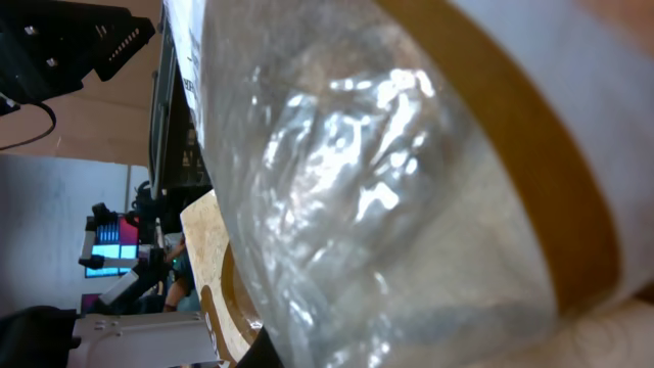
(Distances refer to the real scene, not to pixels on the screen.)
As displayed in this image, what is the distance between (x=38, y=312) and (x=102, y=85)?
0.609 metres

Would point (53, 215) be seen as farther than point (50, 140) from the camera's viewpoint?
Yes

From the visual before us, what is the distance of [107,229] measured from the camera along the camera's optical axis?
2.543 metres

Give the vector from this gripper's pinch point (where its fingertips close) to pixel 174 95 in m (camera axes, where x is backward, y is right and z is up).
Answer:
(-0.388, -0.219, 0.162)

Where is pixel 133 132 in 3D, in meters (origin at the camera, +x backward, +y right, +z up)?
(-0.902, -0.522, 0.137)

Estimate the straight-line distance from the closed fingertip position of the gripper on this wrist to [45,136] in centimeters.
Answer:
95.0

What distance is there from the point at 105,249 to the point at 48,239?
1.496 m

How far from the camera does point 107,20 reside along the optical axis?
31.2 cm

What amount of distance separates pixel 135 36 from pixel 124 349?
0.342 m

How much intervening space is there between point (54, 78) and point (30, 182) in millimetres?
4131

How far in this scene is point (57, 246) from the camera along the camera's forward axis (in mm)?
3448

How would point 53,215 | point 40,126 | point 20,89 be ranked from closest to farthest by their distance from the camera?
point 20,89 → point 40,126 → point 53,215

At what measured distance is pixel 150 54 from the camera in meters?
0.797

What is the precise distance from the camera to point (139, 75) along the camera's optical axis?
819 millimetres

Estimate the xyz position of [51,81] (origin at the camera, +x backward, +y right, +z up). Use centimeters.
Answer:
(-26.9, -22.3, 8.3)

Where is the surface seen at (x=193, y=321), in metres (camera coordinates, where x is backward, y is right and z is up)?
(-0.421, -0.166, -0.177)

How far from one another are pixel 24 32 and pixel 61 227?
4.153 meters

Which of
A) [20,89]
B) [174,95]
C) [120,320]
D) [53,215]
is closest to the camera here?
[20,89]

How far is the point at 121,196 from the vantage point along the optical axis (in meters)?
3.791

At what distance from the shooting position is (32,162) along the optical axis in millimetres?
3347

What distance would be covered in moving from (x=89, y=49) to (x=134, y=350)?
1.069 ft

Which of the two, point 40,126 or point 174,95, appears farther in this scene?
point 40,126

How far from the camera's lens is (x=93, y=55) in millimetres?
314

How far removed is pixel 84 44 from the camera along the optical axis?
0.300m

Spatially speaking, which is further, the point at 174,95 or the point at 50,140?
the point at 50,140

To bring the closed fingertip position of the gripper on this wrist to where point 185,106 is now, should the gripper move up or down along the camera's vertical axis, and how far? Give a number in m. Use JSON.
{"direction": "up", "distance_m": 0.150}
